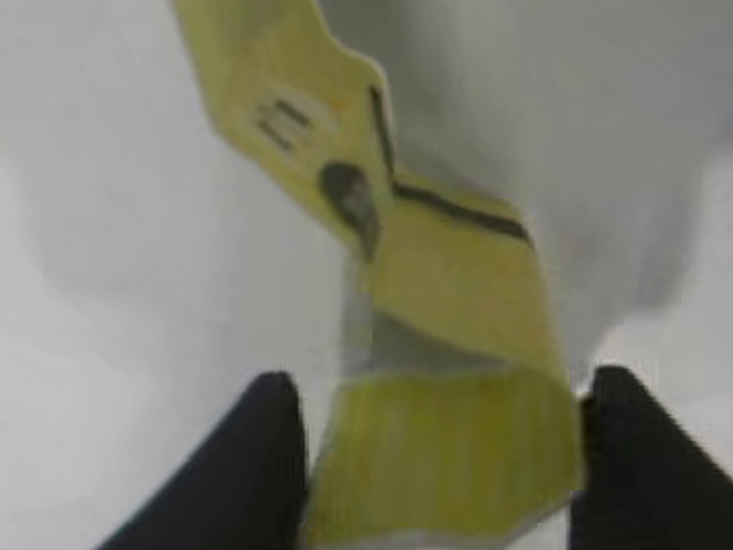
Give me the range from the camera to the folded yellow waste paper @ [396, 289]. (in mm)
The depth is 116 mm.
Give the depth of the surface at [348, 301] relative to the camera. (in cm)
Looks like 13.6 cm.
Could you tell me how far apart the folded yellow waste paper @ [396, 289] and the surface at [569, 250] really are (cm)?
Roughly 2.7 cm in a straight line.
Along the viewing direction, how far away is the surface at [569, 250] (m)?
Looks like 0.129 m.
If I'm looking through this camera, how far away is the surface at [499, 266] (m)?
Close to 0.120 m.
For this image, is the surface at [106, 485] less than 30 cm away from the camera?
yes
